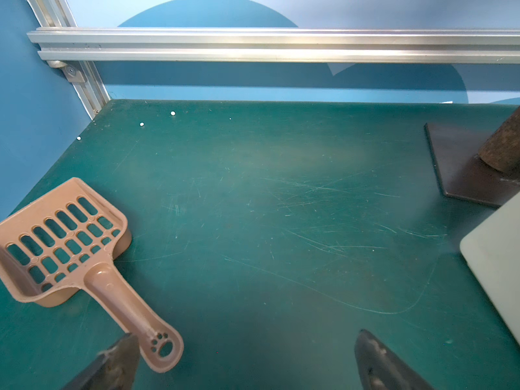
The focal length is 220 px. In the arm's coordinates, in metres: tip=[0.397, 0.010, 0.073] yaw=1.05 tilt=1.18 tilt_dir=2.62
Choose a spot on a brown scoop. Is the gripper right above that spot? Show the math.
Brown scoop: at (58, 243)
Going straight down, the gripper lands at: (246, 359)
Gap right in the image: about -0.170 m
Gap up in the image: about 0.085 m
Image right, in the arm's axes = (cos(yaw), sin(yaw)) = (cos(1.05), sin(1.05)) = (0.498, 0.867)
Image up, in the arm's axes = (-sin(yaw), cos(yaw)) = (-0.867, 0.498)
Move = gap right * image right + gap up * image up = -0.170 * (0.498, 0.867) + 0.085 * (-0.867, 0.498) = (-0.158, -0.105) m
New position = tip + move = (0.397, 0.010) + (-0.158, -0.105) = (0.239, -0.095) m
Distance to move = sqrt((-0.158)^2 + (-0.105)^2) = 0.190 m
Lined up (within 0.02 m)? 0.190 >= 0.02, so no
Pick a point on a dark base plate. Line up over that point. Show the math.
Dark base plate: at (464, 172)
Going straight down, the gripper lands at: (246, 359)
Gap right in the image: about 0.249 m
Gap up in the image: about 0.166 m
Image right, in the arm's axes = (cos(yaw), sin(yaw)) = (cos(1.05), sin(1.05)) = (0.498, 0.867)
Image up, in the arm's axes = (-sin(yaw), cos(yaw)) = (-0.867, 0.498)
Move = gap right * image right + gap up * image up = 0.249 * (0.498, 0.867) + 0.166 * (-0.867, 0.498) = (-0.020, 0.299) m
New position = tip + move = (0.397, 0.010) + (-0.020, 0.299) = (0.377, 0.309) m
Distance to move = sqrt((-0.020)^2 + 0.299^2) = 0.300 m
Lined up already (within 0.02 m)? 0.300 >= 0.02, so no
